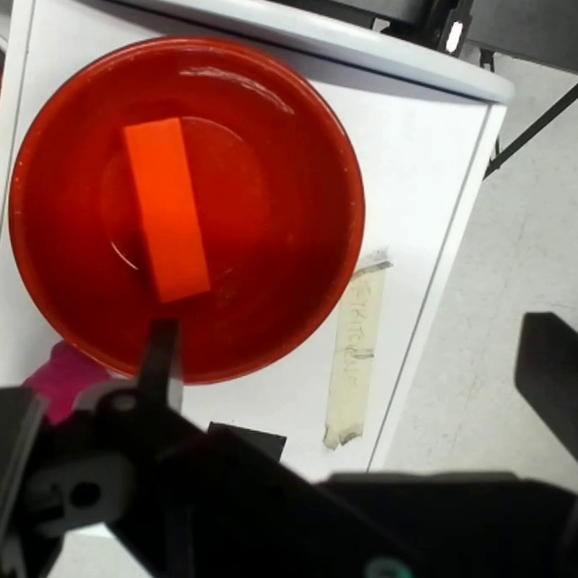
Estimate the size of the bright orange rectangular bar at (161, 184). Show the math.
Physical size ~ 9.0 cm
Edges: (150, 121), (183, 298)
Size in the image = sqrt((183 - 150)**2 + (298 - 121)**2) = 180 px
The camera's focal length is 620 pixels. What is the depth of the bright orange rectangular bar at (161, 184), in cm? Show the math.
Distance = focal length * physical size / size in the image = 620 * 9.0 / 180 = 31.0 cm
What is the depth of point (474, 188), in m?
0.342
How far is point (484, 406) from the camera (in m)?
1.393
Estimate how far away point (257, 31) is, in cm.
28.6
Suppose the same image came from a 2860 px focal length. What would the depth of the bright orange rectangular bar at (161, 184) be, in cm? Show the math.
Distance = focal length * physical size / size in the image = 2860 * 9.0 / 180 = 143.0 cm
